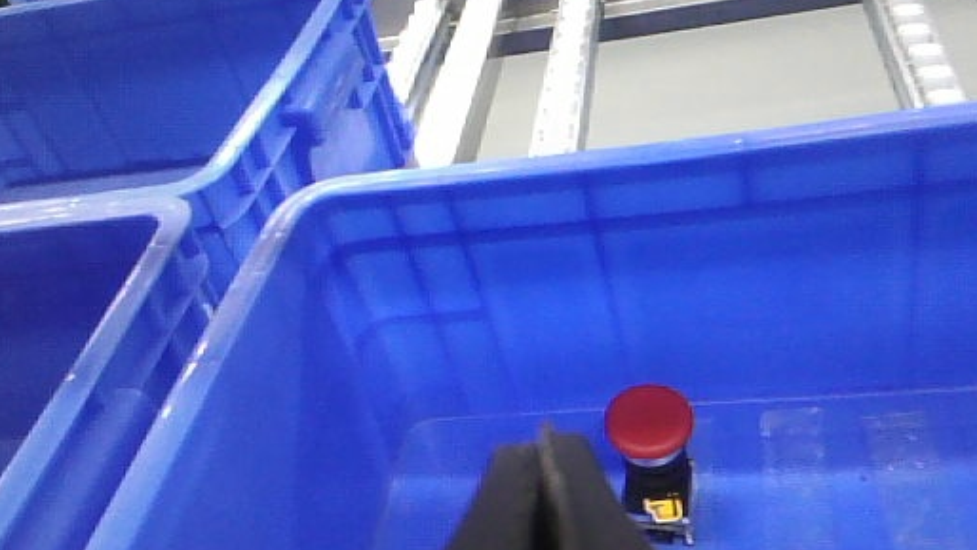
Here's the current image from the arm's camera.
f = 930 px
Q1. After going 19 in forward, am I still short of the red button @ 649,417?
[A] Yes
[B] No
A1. B

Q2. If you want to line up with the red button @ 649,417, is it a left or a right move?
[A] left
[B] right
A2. B

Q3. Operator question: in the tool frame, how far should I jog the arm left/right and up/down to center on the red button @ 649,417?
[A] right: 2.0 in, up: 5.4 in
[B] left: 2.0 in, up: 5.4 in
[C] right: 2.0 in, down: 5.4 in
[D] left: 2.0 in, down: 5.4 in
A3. C

